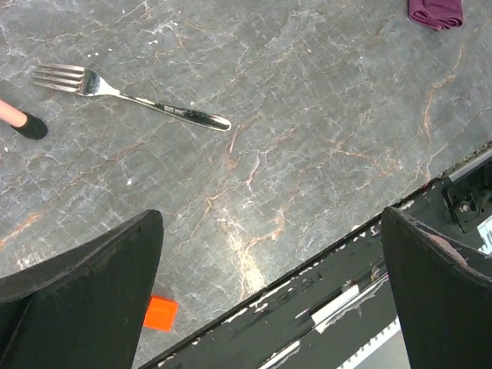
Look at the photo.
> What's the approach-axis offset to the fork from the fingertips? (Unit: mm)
Approximately 208 mm
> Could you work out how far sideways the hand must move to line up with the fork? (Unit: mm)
184 mm to the left
